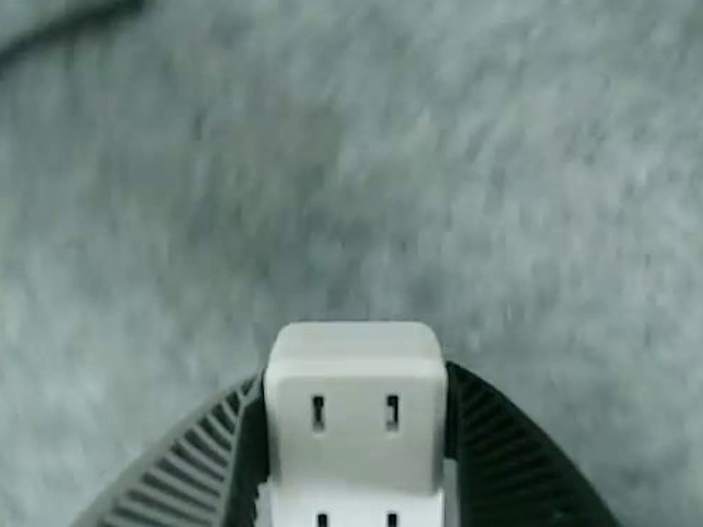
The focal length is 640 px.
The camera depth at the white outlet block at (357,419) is 10.9 cm.
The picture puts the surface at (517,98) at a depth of 14.7 cm.
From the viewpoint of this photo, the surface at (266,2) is 14.7 cm away.
